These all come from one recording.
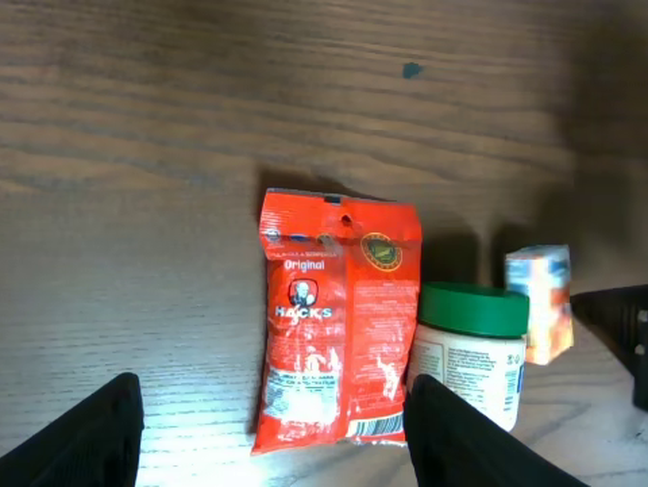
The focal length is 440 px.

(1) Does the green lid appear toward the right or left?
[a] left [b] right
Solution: b
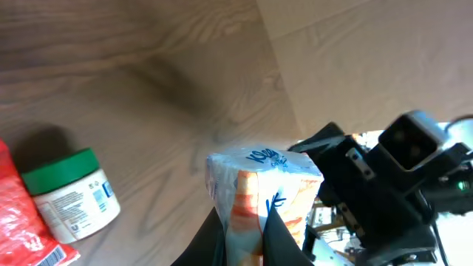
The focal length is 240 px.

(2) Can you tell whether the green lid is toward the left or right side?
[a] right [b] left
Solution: b
